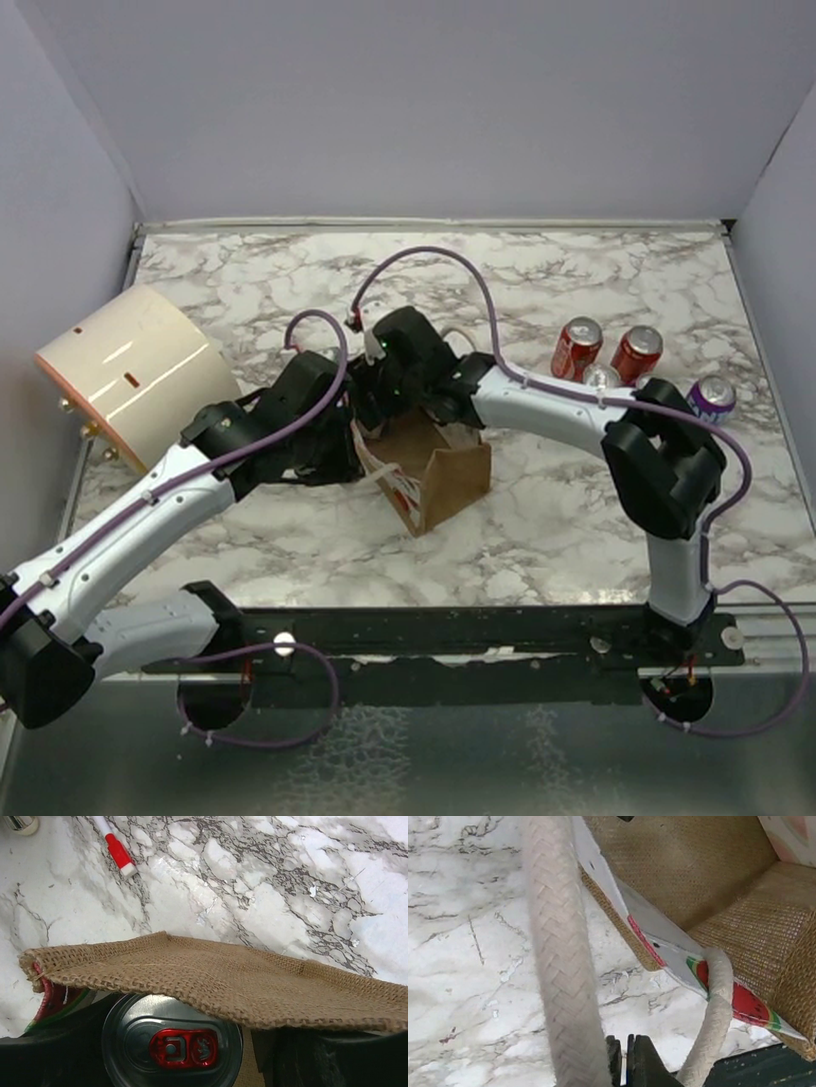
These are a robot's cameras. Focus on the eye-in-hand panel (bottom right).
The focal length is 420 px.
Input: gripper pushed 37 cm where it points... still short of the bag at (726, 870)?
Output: no
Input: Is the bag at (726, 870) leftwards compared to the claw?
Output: no
